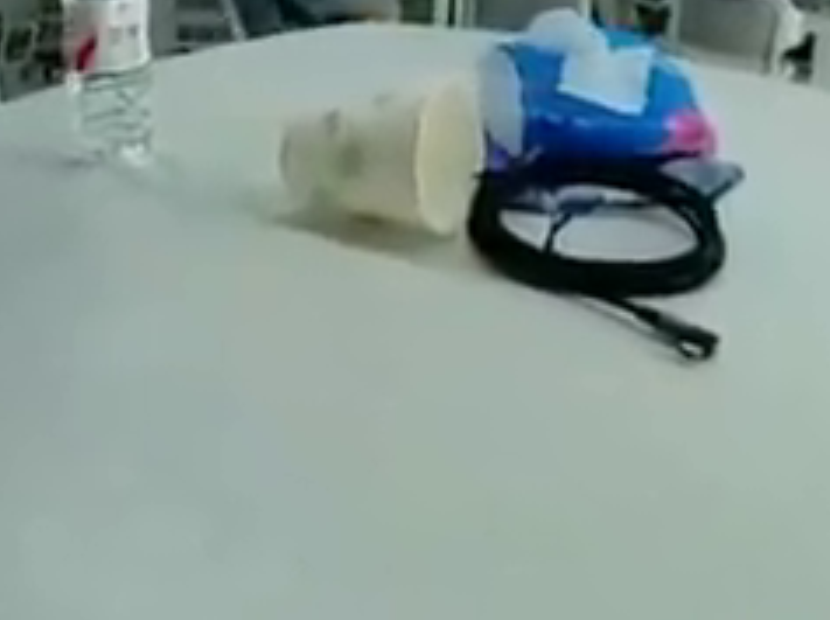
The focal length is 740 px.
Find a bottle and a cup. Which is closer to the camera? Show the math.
Bottle: at (103, 1), depth: about 39.5 cm
Cup: at (390, 159), depth: about 32.4 cm
Comparison: 32.4 < 39.5
Closer: cup
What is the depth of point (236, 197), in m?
0.401
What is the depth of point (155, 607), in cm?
15.8
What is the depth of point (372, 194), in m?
0.333
